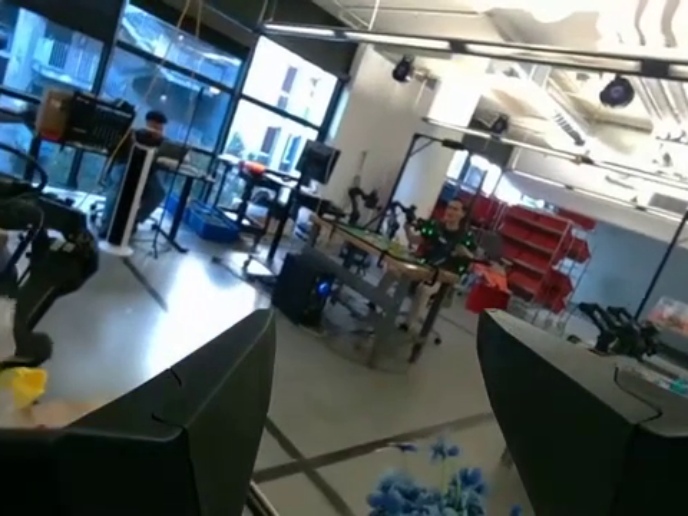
Question: Point <668, 62> is it farther from camera than point <539, 152>?
Answer: No

Question: Who's closer to the camera, point <351, 125> or point <366, 201>?
Answer: Point <366, 201>

Question: Camera-wise, point <92, 111> or point <321, 436>, which is closer?
Answer: Point <321, 436>

Question: camera to point <25, 70> distance pls
[feet]
Answer: 12.7 feet

Question: Please determine how far apart point <25, 70> and point <321, 436> are. [feet]
Answer: 12.7 feet

Question: Estimate, in the real 3D scene, the distance from point <668, 62> to point <351, 125>. [feet]
Answer: 11.6 feet

Question: Please determine how far apart point <539, 152> and point <366, 201> are. [feet]
Answer: 7.6 feet

